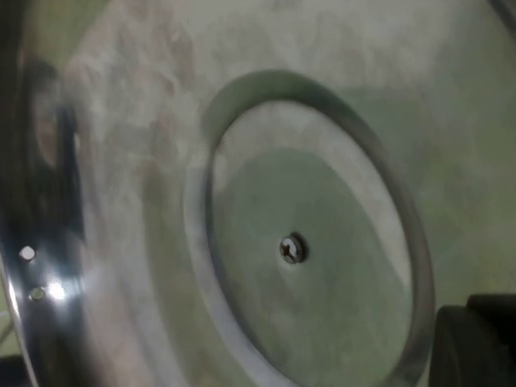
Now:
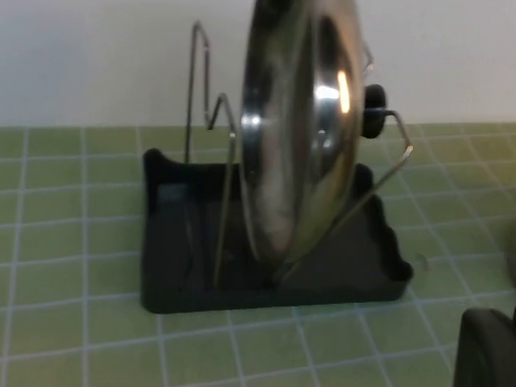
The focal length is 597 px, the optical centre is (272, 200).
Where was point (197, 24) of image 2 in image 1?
out of view
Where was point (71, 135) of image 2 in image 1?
out of view
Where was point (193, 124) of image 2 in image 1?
out of view
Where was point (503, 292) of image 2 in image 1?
out of view
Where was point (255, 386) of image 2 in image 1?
out of view
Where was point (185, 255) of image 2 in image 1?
out of view
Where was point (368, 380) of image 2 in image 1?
out of view
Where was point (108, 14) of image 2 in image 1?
out of view
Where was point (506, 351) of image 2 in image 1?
on the gripper
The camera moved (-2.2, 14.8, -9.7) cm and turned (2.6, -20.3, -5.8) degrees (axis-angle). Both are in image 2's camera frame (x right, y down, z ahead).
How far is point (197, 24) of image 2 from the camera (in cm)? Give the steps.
In image 1: out of view, so can't triangulate
Estimated depth ≈ 54.8 cm
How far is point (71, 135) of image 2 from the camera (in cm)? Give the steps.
In image 1: out of view, so can't triangulate
Estimated depth ≈ 61.1 cm
